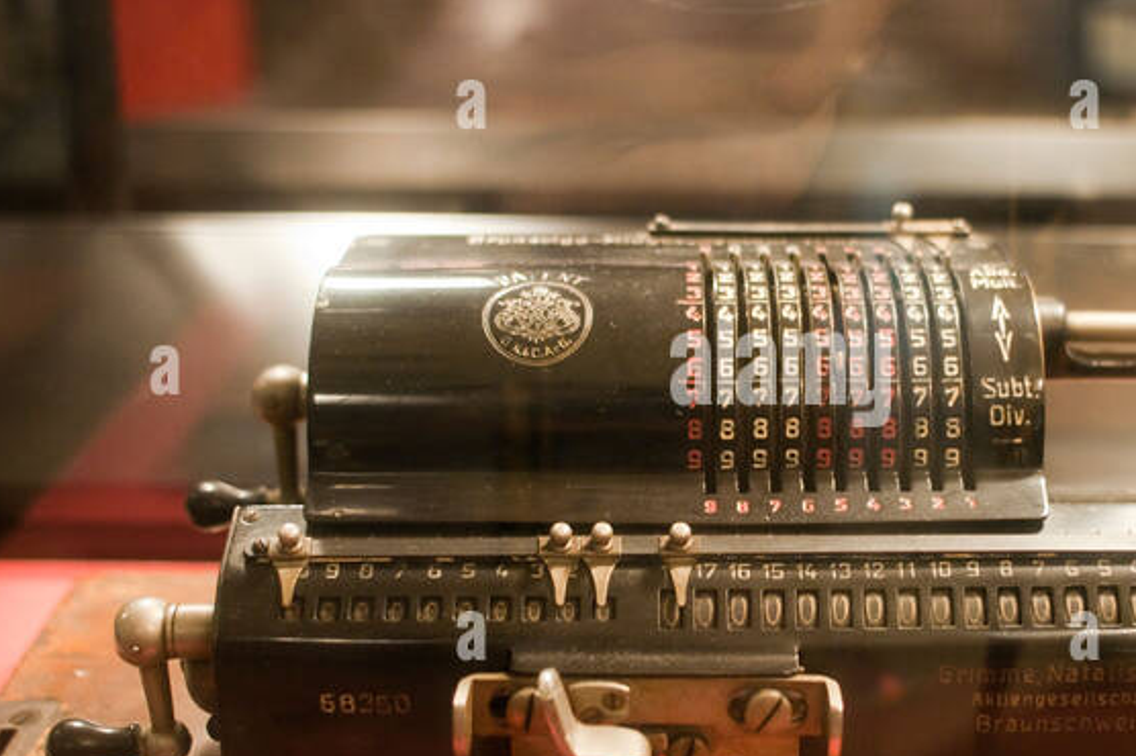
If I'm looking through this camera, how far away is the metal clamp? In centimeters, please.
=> About 49.8 cm.
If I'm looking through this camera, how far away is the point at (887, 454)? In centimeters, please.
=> About 52.8 cm.
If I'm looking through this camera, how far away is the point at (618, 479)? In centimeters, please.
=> About 52.3 cm.
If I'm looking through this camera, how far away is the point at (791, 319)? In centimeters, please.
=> About 53.1 cm.
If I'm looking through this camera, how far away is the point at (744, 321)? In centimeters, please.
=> About 52.9 cm.
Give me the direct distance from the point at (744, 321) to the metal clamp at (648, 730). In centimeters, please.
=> About 10.6 cm.
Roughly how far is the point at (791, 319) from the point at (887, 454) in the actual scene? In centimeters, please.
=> About 4.2 cm.
